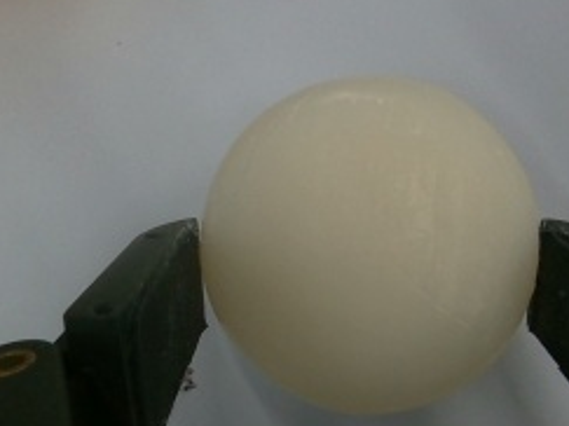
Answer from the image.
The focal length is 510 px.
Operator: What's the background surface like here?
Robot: It's a plain, pale greyish-white surface with a few small dark specks.
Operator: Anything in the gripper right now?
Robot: A round, cream-white object
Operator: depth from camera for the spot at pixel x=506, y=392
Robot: Around 11.4 centimetres
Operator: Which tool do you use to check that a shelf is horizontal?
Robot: A spirit level
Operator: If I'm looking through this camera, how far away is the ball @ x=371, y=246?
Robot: Around 7.7 centimetres
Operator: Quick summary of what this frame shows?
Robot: A smooth, round cream-white object sits between two dark gripper jaws above a plain pale surface.
